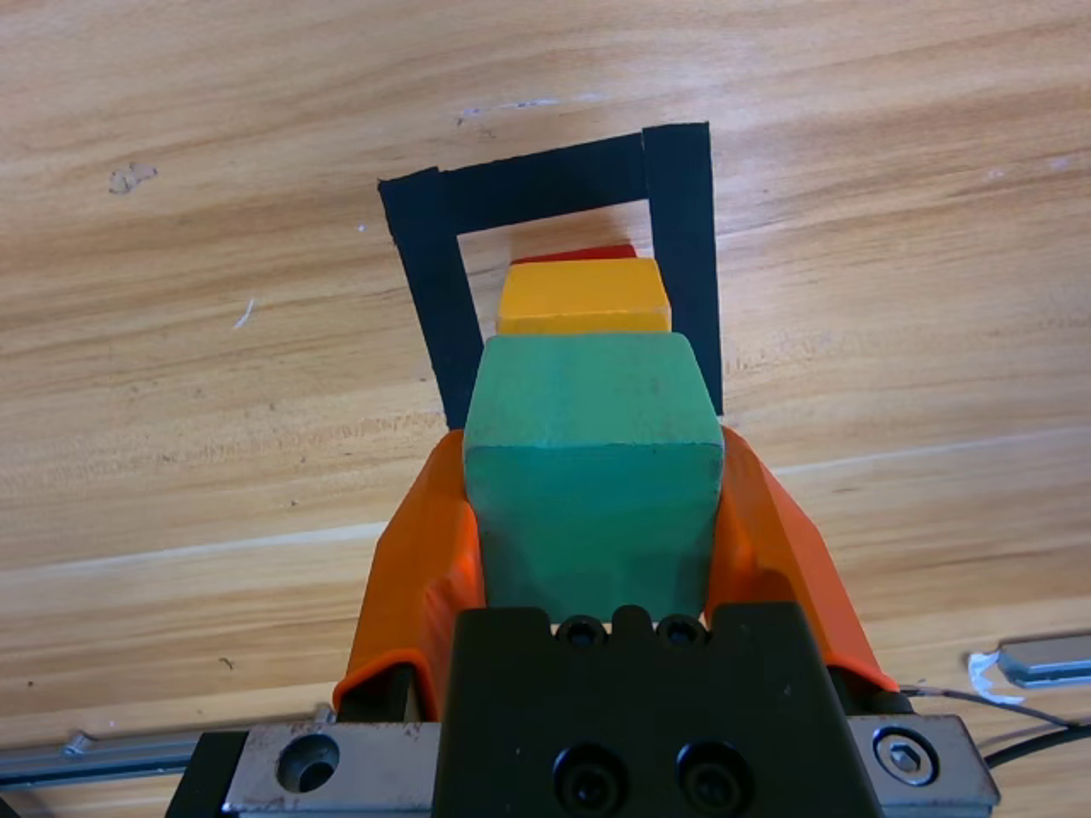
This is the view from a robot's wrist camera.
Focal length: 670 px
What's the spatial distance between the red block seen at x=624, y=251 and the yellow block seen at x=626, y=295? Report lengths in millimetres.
About 67mm.

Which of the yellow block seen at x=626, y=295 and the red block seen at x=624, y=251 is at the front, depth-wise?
The yellow block.

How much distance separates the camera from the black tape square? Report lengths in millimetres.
About 213mm.

